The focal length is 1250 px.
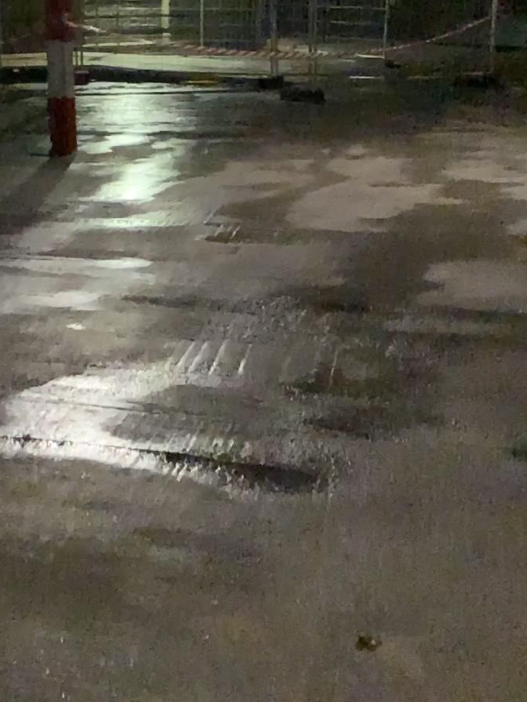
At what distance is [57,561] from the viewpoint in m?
3.03

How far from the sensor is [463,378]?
15.0ft

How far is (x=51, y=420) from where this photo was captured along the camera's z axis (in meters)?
4.04

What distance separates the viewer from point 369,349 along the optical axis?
4.92m

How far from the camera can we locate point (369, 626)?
2.77 metres

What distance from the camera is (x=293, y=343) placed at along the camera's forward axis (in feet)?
16.3

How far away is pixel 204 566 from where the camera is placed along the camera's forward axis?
303 cm

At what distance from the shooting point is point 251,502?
3.43 m
